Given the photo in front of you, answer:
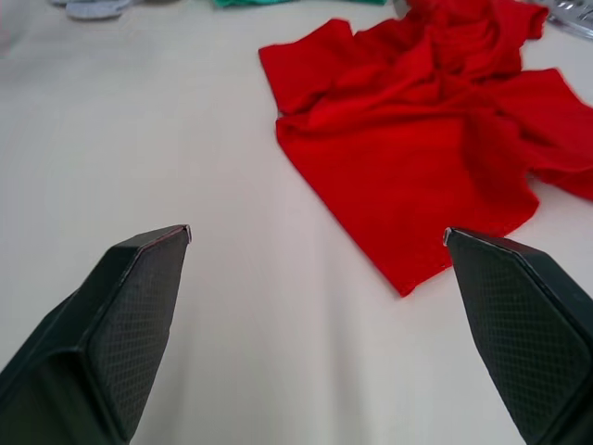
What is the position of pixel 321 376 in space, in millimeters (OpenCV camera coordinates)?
(12, 73, 169)

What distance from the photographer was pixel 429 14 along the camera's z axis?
34.5 cm

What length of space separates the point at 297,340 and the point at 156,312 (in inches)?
4.55

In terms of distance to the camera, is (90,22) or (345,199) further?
(90,22)

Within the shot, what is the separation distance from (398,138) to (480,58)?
12.2 centimetres

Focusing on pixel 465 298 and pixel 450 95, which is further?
pixel 450 95

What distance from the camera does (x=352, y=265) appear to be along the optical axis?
206 mm

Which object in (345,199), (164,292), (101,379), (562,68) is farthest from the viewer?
(562,68)

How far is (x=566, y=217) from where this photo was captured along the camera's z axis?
8.43 inches

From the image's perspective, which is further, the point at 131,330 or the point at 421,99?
the point at 421,99

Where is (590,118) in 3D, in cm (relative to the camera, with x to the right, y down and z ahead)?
(22.4, -7.7, 27.1)

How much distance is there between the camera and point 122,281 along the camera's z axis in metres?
0.064

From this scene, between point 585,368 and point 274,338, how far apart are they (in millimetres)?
143

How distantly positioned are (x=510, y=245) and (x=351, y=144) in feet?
0.661

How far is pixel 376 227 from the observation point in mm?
221

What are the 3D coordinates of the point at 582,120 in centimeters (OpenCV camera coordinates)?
(21.7, -7.6, 27.1)

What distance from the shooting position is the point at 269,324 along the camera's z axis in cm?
18.6

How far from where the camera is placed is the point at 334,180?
0.247 meters

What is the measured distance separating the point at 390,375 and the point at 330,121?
0.590 ft

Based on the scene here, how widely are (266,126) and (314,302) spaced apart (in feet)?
0.524

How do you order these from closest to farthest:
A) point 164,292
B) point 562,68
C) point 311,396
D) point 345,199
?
point 164,292 → point 311,396 → point 345,199 → point 562,68

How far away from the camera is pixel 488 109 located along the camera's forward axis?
275 mm

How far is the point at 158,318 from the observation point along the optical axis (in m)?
0.078
